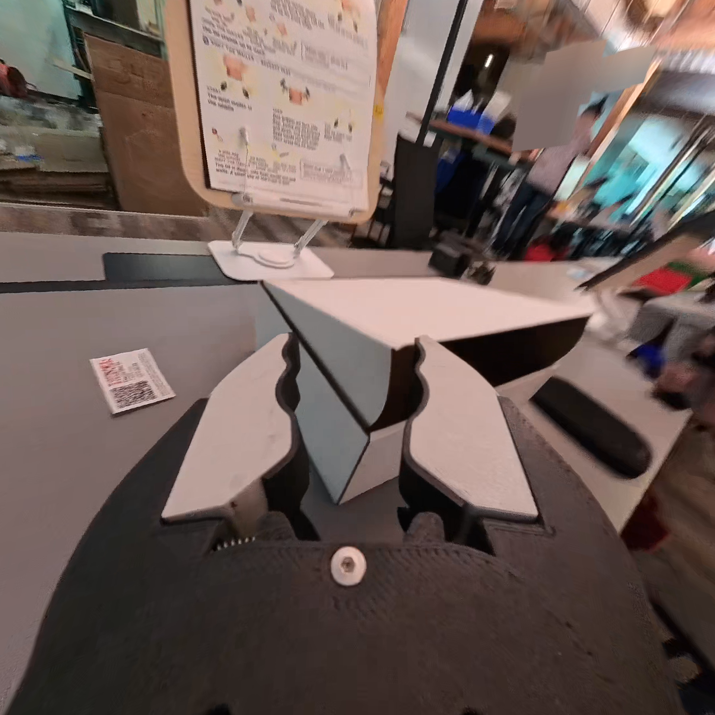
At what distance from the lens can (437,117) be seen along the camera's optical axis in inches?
92.39

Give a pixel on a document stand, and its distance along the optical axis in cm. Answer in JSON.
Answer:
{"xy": [282, 97], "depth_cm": 44.0}

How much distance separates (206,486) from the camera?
66 mm

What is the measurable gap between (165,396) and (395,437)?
243 millimetres

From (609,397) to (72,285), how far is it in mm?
902

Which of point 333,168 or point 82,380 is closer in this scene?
point 82,380

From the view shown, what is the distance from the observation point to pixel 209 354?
37.6 centimetres

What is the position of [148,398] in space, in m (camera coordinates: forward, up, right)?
(0.305, -0.042, -0.212)

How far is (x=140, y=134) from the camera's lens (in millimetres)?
2055

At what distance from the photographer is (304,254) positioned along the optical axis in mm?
697

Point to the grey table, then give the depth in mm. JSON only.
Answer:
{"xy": [116, 329], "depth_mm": 366}

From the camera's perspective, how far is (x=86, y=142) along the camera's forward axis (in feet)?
8.071

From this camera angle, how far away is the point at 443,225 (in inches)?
125.43

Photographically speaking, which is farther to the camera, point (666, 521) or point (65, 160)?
point (65, 160)

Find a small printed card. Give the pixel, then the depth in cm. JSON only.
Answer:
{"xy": [131, 381], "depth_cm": 31.5}

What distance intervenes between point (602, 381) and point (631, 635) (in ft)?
2.418

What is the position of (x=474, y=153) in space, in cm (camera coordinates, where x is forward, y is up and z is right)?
(228.2, 155.4, 88.8)

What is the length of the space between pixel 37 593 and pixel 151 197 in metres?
2.868

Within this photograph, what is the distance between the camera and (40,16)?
3978mm

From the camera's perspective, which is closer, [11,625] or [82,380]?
[11,625]
